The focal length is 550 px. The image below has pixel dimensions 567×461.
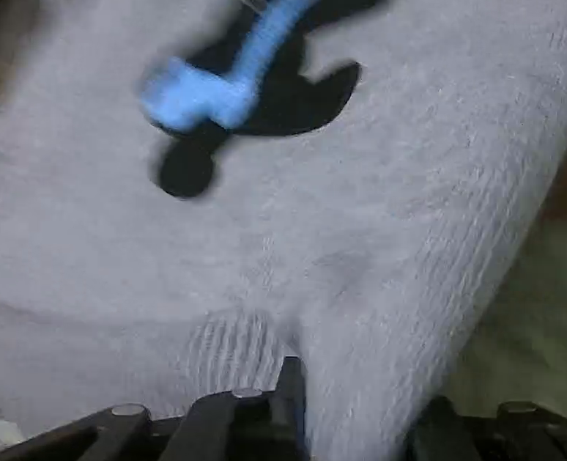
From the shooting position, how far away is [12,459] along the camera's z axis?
70mm

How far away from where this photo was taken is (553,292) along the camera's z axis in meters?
0.214

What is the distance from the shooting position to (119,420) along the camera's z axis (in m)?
0.083

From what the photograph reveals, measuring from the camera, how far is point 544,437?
74 mm
